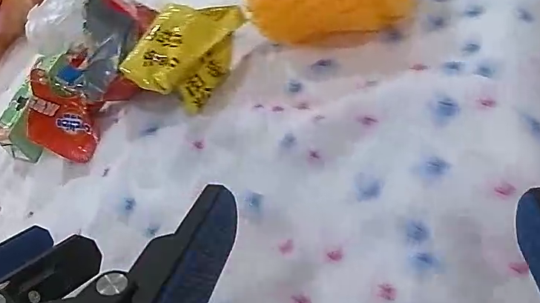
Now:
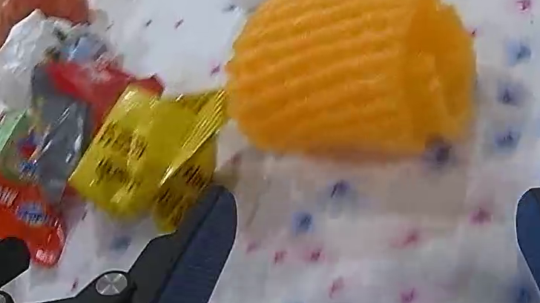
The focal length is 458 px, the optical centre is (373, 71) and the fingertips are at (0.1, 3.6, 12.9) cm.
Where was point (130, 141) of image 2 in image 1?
[170, 36]
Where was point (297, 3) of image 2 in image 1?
out of view
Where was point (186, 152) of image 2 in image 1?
[211, 45]
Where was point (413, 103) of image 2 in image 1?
out of view
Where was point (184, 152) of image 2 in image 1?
[209, 45]
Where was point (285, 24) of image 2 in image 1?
out of view
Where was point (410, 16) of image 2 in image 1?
out of view
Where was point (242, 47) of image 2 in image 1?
out of view
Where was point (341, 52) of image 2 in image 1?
out of view
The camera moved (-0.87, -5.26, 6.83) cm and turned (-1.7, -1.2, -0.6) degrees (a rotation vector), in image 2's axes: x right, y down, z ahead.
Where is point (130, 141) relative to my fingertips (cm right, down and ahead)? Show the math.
Same point in image 1: (170, 36)
Lens distortion: too large to triangulate
Depth by eye ≈ 15.5 cm
Right of the camera ≈ -9.2 cm
Down from the camera ≈ 2.6 cm
Offset = (right, down, depth) - fingertips = (-9.2, 2.6, 15.5) - (0.1, 3.6, 12.9) = (-9.3, -1.0, 2.6) cm
Would closing now pinch that exact spot? no
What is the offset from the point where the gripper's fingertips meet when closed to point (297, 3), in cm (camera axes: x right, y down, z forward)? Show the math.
Same point in image 1: out of view, so can't triangulate
Depth by eye ≈ 14.9 cm
Right of the camera = (x - centre x) * depth / focal length = (297 - 373) * 14.9 / 458 = -2.5 cm
Down from the camera = (y - centre y) * depth / focal length = (3 - 71) * 14.9 / 458 = -2.2 cm
Offset = (right, down, depth) - fingertips = (-2.5, -2.2, 14.9) - (0.1, 3.6, 12.9) = (-2.6, -5.8, 2.0) cm
Would closing now pinch that exact spot? no
